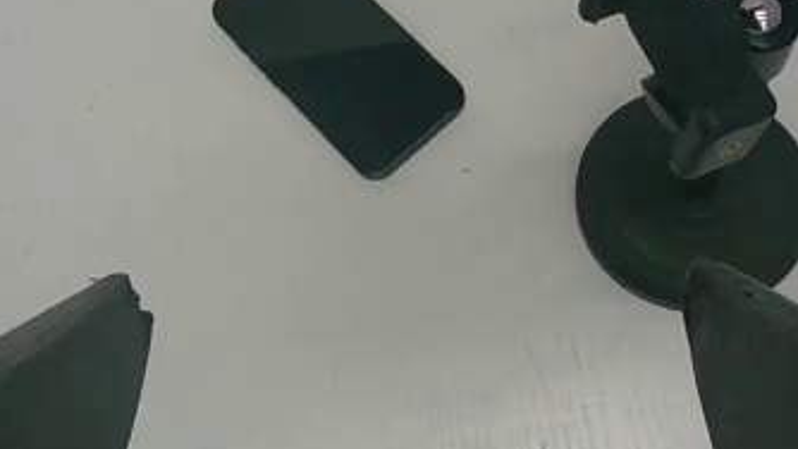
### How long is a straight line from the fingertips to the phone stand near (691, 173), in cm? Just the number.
16.8

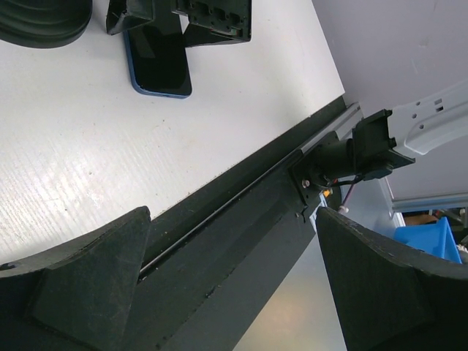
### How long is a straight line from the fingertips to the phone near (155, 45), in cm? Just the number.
23.8

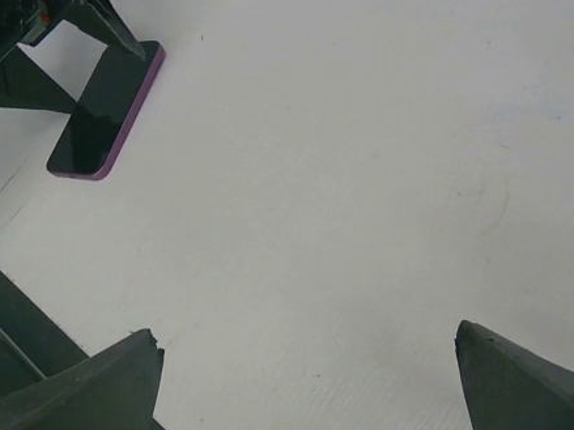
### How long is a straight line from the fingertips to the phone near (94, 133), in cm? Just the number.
38.4

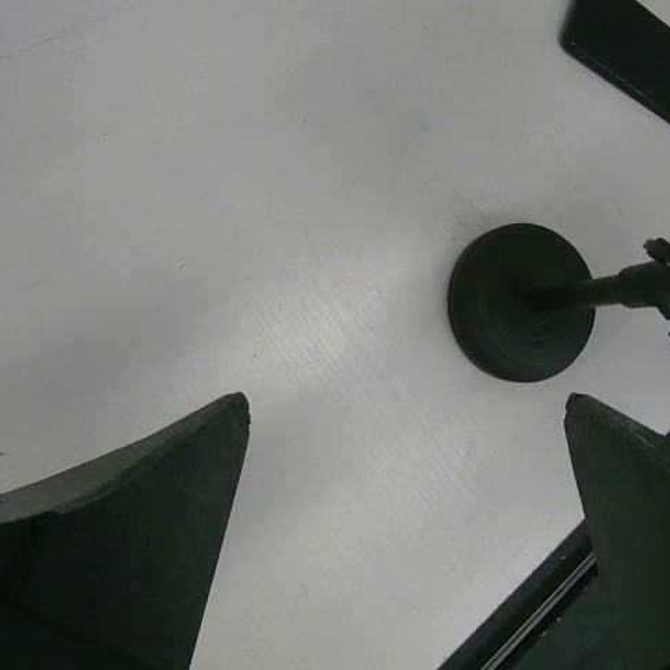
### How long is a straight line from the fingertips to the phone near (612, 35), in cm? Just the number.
41.6

